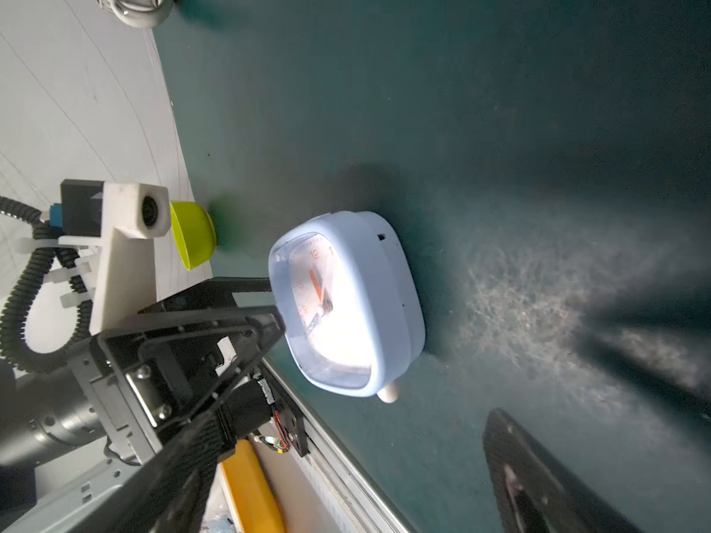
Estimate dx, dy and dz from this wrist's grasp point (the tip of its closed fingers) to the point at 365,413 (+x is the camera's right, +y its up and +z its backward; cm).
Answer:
(1.1, -6.0, -14.4)

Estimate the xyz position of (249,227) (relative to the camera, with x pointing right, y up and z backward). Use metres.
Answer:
(-0.124, 0.043, -0.342)

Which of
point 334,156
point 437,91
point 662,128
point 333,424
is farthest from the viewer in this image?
point 333,424

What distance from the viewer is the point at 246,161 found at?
29.8 cm

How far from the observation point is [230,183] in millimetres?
354

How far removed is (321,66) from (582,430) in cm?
20.4

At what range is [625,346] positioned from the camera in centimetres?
9.8

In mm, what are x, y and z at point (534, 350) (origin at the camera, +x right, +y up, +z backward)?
(70, -31, -122)

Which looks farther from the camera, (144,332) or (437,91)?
(144,332)

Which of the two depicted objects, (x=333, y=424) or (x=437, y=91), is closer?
(x=437, y=91)

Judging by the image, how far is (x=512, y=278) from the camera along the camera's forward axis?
0.12 meters

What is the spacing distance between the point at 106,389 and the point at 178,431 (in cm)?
4.1

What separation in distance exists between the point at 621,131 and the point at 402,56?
0.09 m

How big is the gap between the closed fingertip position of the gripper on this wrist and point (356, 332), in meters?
0.08

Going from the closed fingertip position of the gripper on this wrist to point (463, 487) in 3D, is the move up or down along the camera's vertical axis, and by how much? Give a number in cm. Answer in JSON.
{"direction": "down", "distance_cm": 6.8}

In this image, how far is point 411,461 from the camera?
0.21 m

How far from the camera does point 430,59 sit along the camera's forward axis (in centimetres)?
12.2

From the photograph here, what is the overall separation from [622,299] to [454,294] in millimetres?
60

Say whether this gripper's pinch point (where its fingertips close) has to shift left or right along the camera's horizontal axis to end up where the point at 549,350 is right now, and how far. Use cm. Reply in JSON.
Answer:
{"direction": "right", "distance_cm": 7.7}

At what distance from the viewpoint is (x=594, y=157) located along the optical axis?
0.299ft

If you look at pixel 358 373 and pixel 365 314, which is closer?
pixel 365 314

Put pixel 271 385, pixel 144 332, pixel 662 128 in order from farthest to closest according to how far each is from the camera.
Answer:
pixel 271 385
pixel 144 332
pixel 662 128

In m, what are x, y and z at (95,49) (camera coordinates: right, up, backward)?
(-0.414, 0.323, -0.452)

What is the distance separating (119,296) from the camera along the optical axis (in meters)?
0.16

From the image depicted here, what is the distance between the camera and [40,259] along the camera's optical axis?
0.17m

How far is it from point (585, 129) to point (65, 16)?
26.94 inches

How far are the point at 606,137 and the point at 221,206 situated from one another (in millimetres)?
413
